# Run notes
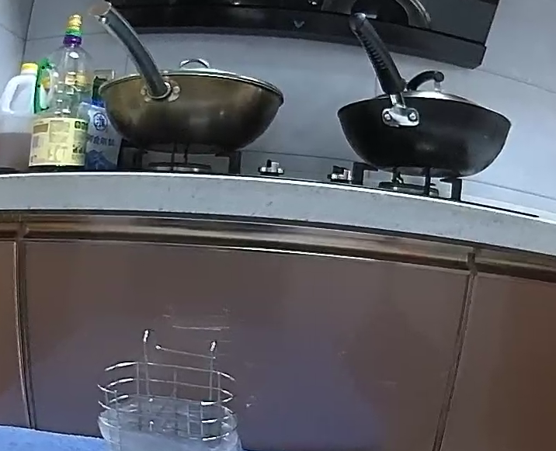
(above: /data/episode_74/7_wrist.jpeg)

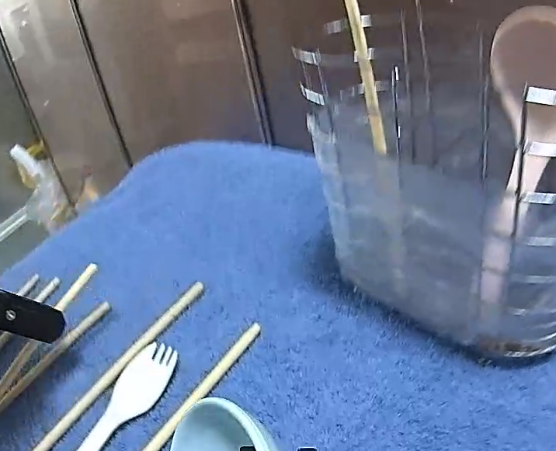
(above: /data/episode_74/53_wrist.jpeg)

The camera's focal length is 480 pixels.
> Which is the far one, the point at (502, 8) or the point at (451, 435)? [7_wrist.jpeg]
The point at (502, 8)
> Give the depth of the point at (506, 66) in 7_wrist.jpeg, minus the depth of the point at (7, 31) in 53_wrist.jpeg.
477mm
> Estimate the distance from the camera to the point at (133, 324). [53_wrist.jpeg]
275mm
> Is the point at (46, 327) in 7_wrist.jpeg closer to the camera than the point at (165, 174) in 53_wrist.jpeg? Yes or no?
No
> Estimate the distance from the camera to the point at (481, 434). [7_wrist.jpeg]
577mm
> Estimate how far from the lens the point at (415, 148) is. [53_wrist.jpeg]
200mm
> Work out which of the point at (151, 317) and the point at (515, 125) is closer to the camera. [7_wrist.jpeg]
The point at (151, 317)
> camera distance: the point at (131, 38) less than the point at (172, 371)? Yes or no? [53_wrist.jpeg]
No
